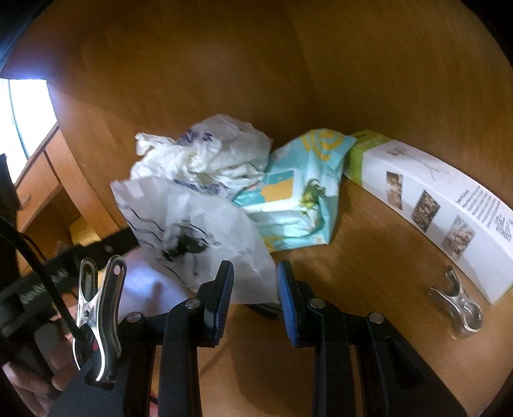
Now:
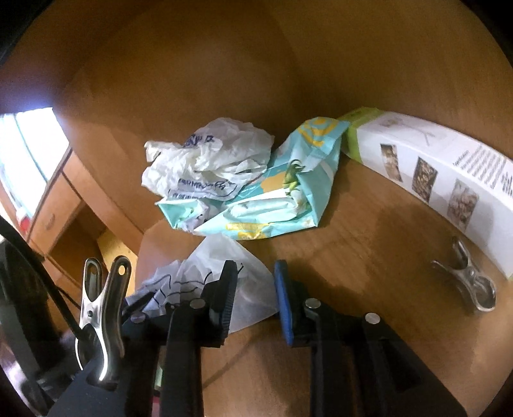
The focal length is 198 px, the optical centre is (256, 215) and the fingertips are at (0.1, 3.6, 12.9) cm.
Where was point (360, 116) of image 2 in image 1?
[366, 140]
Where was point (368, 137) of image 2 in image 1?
[373, 163]
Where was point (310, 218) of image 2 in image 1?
[321, 236]
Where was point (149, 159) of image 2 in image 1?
[140, 152]
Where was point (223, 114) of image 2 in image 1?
[222, 111]
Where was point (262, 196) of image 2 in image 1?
[267, 207]
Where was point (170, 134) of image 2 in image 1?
[165, 125]
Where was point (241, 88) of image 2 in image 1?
[245, 87]
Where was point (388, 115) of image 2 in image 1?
[393, 143]
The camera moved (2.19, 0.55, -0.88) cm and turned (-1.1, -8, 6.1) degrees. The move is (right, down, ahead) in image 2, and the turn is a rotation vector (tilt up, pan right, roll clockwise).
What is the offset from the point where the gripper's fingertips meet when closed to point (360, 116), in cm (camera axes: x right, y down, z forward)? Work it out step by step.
Match in image 1: (366, 140)
Lens distortion: large, but it has little effect on this depth
Corrected for the turn = (366, 140) rotated by (1.1, 8, -6.1) degrees = (397, 114)
Parallax in x = 397 - 360 = 37 px
Pixels from centre = 397 - 256 = 141 px
Depth = (focal length * move right - pixels from centre * move ahead) / parallax = (198 * 2.19 - 141 * (-0.88)) / 37 = (433.62 - (-124.08)) / 37 = 557.7 / 37 = 15.1 cm
Right of the camera: about 9.8 cm
Down from the camera: about -9.3 cm
Offset = (right, down, depth) - fingertips = (9.8, -9.3, 15.1) - (0.1, 3.6, 12.9) = (9.7, -12.9, 2.2) cm
If I closed now, would that point be between the fingertips? no
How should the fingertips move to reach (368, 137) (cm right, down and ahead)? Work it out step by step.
Match in image 1: (373, 163)
Lens distortion: large, but it has little effect on this depth
Corrected for the turn = (373, 163) rotated by (1.1, 8, -6.1) degrees = (407, 139)
Parallax in x = 407 - 368 = 39 px
Pixels from centre = 407 - 256 = 151 px
Depth = (focal length * move right - pixels from centre * move ahead) / parallax = (198 * 2.19 - 151 * (-0.88)) / 39 = (433.62 - (-132.88)) / 39 = 566.5 / 39 = 14.5 cm
Right of the camera: about 9.8 cm
Down from the camera: about -6.9 cm
Offset = (right, down, depth) - fingertips = (9.8, -6.9, 14.5) - (0.1, 3.6, 12.9) = (9.7, -10.5, 1.6) cm
If I closed now, would that point be between the fingertips? no
